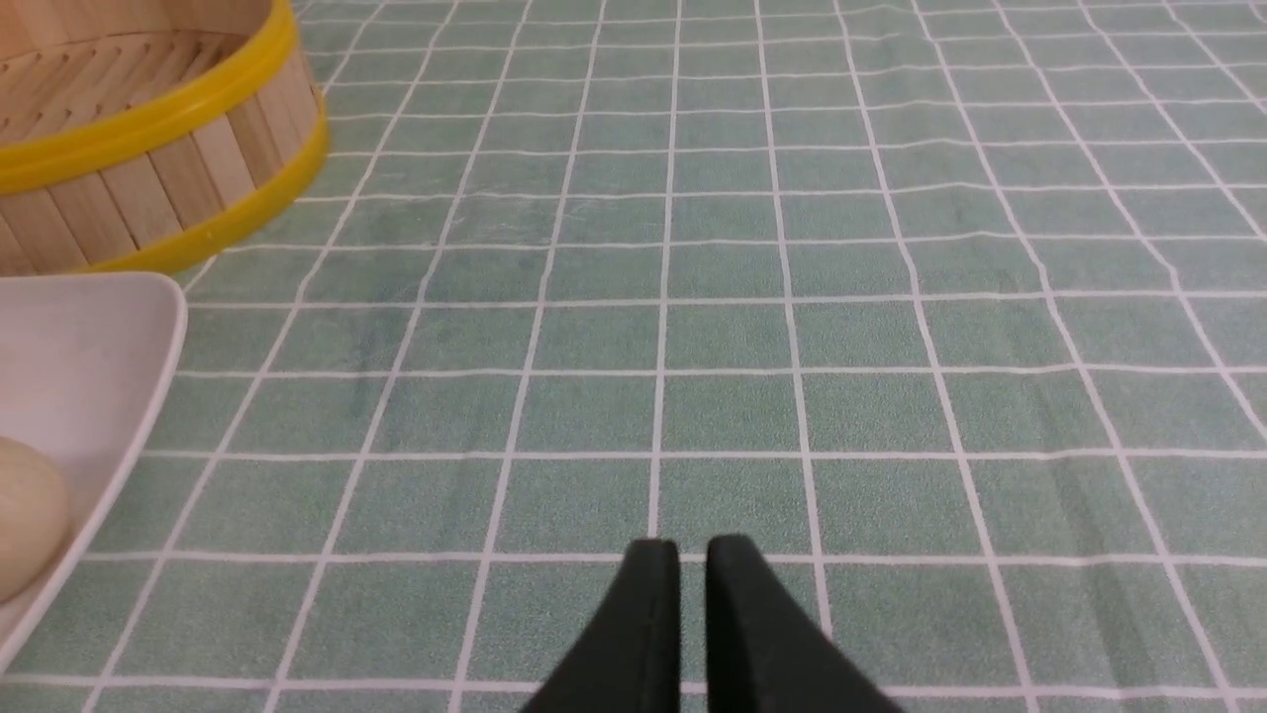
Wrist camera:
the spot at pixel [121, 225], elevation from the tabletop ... 1 inch
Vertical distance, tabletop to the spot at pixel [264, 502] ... 0 inches
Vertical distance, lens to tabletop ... 8 inches
